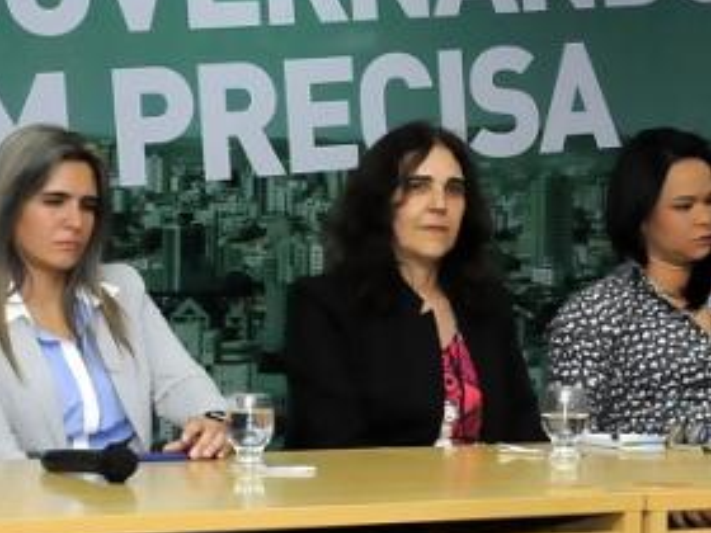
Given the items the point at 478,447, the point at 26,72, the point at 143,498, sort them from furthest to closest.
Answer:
the point at 26,72 > the point at 478,447 > the point at 143,498

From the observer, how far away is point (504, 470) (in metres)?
3.56

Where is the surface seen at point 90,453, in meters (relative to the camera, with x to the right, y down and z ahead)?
(-0.38, 0.27, 3.38)

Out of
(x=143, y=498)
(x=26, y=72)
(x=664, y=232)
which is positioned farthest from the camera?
(x=26, y=72)

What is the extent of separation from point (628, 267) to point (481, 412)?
439 millimetres

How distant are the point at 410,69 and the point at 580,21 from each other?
0.51 m

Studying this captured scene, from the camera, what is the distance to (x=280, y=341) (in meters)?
5.87

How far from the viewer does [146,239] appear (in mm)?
5703

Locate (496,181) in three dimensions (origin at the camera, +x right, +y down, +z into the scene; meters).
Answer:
(0.36, -0.22, 6.04)

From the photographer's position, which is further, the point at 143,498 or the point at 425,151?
the point at 425,151

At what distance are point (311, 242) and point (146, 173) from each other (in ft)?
1.51

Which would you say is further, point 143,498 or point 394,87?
point 394,87

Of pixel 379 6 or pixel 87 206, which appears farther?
pixel 379 6

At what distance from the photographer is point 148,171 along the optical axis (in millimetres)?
5677

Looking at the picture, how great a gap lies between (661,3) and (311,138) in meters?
1.06

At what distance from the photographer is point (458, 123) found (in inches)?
235

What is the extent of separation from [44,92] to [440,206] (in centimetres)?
142

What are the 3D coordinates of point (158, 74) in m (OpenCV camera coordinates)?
(-0.47, -0.46, 5.67)

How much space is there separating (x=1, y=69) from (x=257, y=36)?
0.64 m

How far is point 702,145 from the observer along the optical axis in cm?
472

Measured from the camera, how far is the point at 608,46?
6.15m

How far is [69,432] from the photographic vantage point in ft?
13.8

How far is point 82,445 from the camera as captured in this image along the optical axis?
13.8 ft
